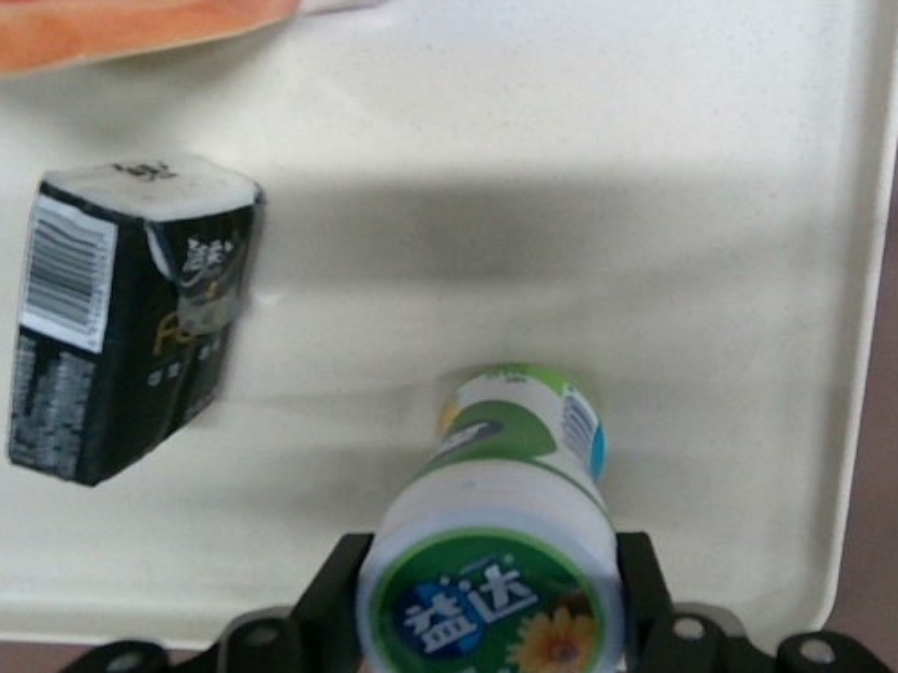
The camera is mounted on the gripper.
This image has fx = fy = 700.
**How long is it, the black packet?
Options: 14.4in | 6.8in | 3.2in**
3.2in

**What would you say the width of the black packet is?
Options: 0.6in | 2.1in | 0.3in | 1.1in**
2.1in

